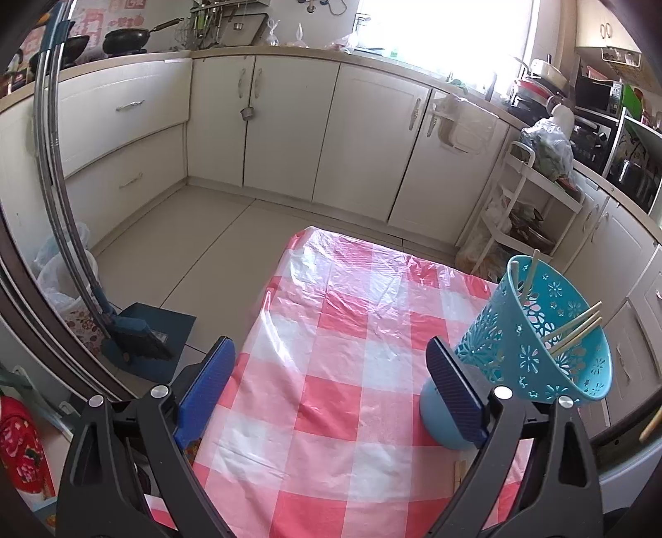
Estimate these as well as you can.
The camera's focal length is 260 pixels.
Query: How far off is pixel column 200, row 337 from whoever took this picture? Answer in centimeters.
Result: 66.2 centimeters, roughly.
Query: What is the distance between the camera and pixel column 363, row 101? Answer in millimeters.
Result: About 839 millimeters.
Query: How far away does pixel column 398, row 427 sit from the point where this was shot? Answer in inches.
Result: 7.7 inches from the camera.
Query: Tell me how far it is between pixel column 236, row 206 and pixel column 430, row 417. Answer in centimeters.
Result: My estimate is 121.3 centimeters.
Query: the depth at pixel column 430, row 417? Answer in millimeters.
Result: Close to 192 millimeters.
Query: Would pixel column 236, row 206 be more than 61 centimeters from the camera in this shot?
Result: yes
